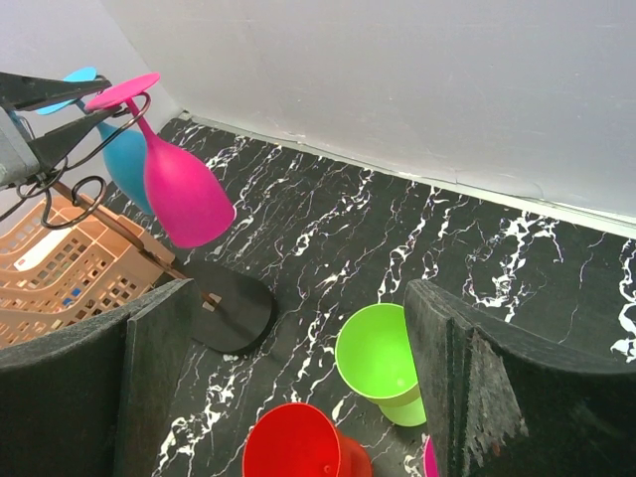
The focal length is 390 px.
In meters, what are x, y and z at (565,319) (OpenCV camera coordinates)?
(0.290, 0.091, 0.454)

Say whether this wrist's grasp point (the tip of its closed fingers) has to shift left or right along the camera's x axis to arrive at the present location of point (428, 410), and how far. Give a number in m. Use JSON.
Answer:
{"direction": "right", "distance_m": 0.042}

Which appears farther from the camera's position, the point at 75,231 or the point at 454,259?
the point at 75,231

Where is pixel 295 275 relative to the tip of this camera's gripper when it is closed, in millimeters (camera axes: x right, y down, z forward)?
(-28, 35, 459)

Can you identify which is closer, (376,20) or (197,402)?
(376,20)

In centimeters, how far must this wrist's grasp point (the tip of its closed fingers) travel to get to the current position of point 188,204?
31.3

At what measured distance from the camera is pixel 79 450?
0.247 ft

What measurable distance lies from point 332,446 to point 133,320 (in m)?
0.355

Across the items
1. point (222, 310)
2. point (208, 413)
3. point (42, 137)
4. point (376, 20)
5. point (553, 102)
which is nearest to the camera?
point (42, 137)

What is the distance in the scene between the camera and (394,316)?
36.2 centimetres

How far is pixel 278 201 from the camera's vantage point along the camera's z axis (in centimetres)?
71.0

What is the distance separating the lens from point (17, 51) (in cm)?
73.6

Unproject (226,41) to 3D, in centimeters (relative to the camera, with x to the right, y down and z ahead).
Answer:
(-16.6, -35.9, 69.5)

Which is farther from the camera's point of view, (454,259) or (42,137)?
(454,259)

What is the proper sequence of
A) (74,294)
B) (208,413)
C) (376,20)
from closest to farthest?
1. (376,20)
2. (208,413)
3. (74,294)

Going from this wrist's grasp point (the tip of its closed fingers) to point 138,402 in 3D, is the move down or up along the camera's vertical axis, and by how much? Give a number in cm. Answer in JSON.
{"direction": "down", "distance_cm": 2.5}

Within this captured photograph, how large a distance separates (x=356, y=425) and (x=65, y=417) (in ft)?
1.455

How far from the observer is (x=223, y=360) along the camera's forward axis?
567mm

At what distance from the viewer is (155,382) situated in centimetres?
11.1

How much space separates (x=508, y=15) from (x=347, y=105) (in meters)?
0.283

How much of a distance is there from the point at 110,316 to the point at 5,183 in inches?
9.71

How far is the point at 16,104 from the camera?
10.83 inches

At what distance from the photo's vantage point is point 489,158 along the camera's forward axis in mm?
558

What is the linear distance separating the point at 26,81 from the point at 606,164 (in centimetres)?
59.3

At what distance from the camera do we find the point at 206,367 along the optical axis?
1.866 ft

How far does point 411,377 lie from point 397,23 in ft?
1.373

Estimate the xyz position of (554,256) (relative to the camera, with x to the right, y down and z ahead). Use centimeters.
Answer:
(30.2, 1.9, 49.9)
